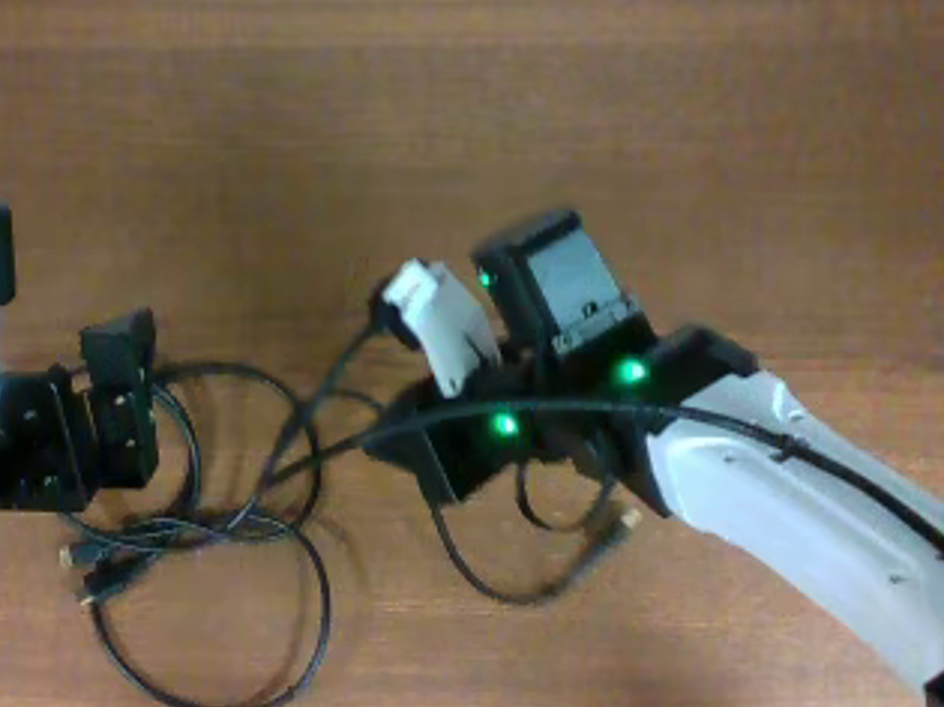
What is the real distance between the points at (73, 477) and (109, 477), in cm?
2.5
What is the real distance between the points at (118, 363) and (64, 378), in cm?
2.4
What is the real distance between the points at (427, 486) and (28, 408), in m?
0.287
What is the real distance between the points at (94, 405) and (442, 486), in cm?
25.4
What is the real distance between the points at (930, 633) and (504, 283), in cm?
28.0
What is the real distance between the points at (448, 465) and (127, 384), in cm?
24.9
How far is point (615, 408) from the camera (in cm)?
61.0
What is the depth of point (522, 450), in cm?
73.2
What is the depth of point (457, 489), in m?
0.744
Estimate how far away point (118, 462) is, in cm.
56.0
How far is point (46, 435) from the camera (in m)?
0.534
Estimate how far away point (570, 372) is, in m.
0.664
